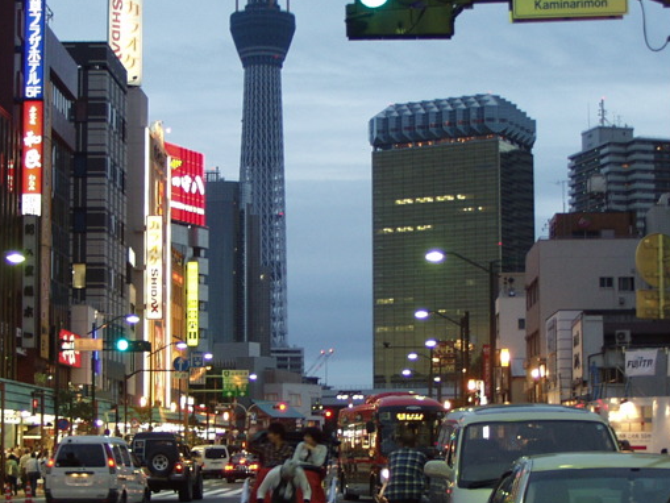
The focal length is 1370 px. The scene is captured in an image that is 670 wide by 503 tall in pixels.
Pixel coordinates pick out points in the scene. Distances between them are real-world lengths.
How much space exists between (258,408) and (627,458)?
52.2 m

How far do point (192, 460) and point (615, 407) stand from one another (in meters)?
14.3

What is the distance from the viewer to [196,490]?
4506 centimetres

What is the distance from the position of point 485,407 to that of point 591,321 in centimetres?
5783

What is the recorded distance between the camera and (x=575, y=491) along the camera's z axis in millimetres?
9942

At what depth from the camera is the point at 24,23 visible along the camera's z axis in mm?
70807

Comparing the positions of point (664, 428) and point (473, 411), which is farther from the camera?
point (664, 428)

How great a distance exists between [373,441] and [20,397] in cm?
2794

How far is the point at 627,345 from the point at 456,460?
168 ft

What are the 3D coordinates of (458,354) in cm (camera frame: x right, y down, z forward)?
(711, 594, 7843)

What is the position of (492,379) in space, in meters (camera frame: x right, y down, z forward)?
(6.71, 5.45, 57.94)

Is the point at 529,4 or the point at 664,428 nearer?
the point at 529,4

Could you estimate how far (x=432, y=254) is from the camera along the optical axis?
4776 cm

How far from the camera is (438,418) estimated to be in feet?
142

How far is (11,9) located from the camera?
7129 cm

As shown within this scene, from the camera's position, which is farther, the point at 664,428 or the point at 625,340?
the point at 625,340

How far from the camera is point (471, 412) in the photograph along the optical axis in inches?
661

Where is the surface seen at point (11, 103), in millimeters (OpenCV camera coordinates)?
(-16711, -7617, 71034)

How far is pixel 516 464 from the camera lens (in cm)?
1073

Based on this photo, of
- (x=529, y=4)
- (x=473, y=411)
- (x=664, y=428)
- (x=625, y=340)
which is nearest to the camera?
(x=529, y=4)

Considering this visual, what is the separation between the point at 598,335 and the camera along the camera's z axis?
240ft

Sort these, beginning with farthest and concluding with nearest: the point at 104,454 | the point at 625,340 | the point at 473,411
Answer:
1. the point at 625,340
2. the point at 104,454
3. the point at 473,411

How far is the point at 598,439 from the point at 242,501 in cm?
548
